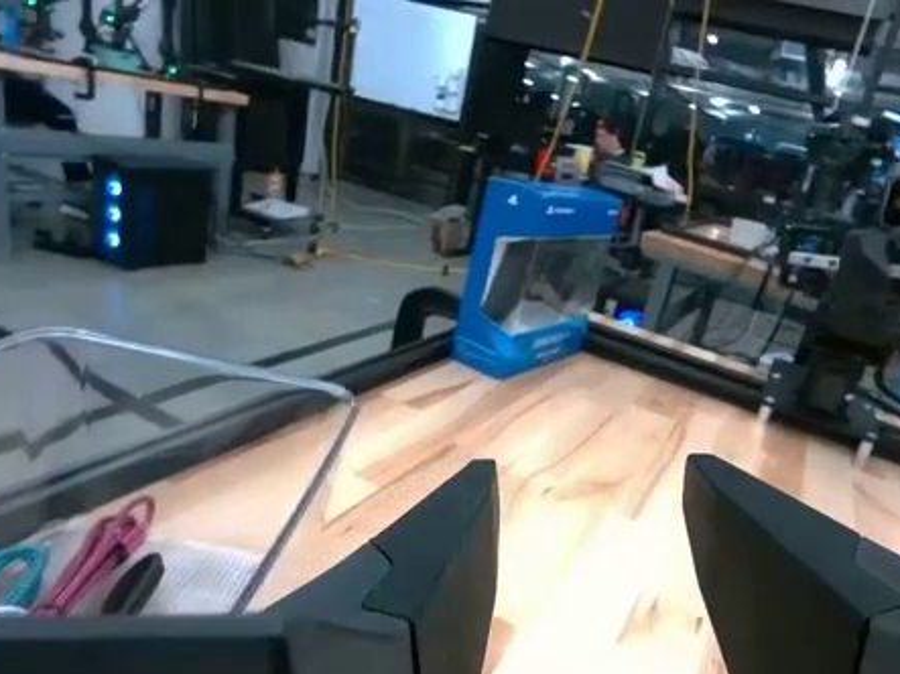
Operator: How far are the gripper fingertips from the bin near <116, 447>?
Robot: 35.9 centimeters
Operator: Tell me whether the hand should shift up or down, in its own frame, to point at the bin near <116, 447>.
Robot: down
